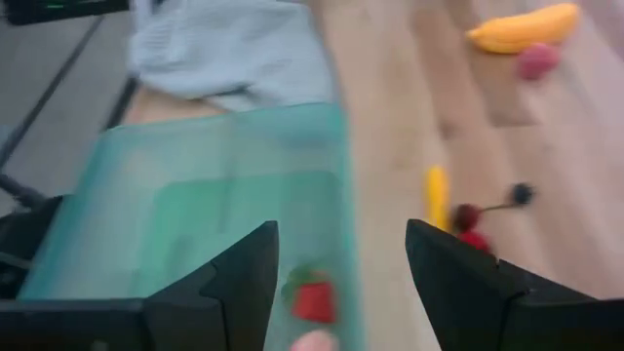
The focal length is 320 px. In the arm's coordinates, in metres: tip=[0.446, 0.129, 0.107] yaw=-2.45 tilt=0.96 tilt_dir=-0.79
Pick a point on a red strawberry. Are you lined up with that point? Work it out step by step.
Red strawberry: pixel (314, 300)
Where the gripper would land if lowered straight down: (351, 307)
Error right in the picture ≈ -0.021 m
Error up in the picture ≈ -0.001 m
Picture right, in the arm's axes = (cos(yaw), sin(yaw)) = (cos(-2.45), sin(-2.45)) = (-0.770, -0.638)
Picture up, in the arm's axes = (-sin(yaw), cos(yaw)) = (0.638, -0.770)
Move = error right × picture right + error up × picture up = -0.021 × (-0.770, -0.638) + (-0.001) × (0.638, -0.770) = (0.016, 0.014) m
Target = tip + move = (0.446, 0.129) + (0.016, 0.014) = (0.462, 0.143) m
Distance to move = √(0.016² + 0.014²) = 0.021 m
Lined up (within 0.02 m)? 0.021 ≥ 0.02, so no
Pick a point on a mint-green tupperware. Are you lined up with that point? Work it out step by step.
Mint-green tupperware: pixel (185, 196)
Where the gripper would land if lowered straight down: (351, 307)
Error right in the picture ≈ -0.137 m
Error up in the picture ≈ 0.095 m
Picture right, in the arm's axes = (cos(yaw), sin(yaw)) = (cos(-2.45), sin(-2.45)) = (-0.770, -0.638)
Picture up, in the arm's axes = (-sin(yaw), cos(yaw)) = (0.638, -0.770)
Move = error right × picture right + error up × picture up = -0.137 × (-0.770, -0.638) + 0.095 × (0.638, -0.770) = (0.166, 0.014) m
Target = tip + move = (0.446, 0.129) + (0.166, 0.014) = (0.612, 0.143) m
Distance to move = √(0.166² + 0.014²) = 0.167 m
Lined up (within 0.02 m)? 0.167 ≥ 0.02, so no
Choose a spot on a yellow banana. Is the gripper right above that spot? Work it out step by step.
Yellow banana: pixel (522, 28)
Where the gripper would land if lowered straight down: (351, 307)
Error right in the picture ≈ 0.177 m
Error up in the picture ≈ 0.235 m
Picture right, in the arm's axes = (cos(yaw), sin(yaw)) = (cos(-2.45), sin(-2.45)) = (-0.770, -0.638)
Picture up, in the arm's axes = (-sin(yaw), cos(yaw)) = (0.638, -0.770)
Move = error right × picture right + error up × picture up = 0.177 × (-0.770, -0.638) + 0.235 × (0.638, -0.770) = (0.014, -0.294) m
Target = tip + move = (0.446, 0.129) + (0.014, -0.294) = (0.460, -0.165) m
Distance to move = √(0.014² + (-0.294)²) = 0.294 m
Lined up (within 0.02 m)? 0.294 ≥ 0.02, so no
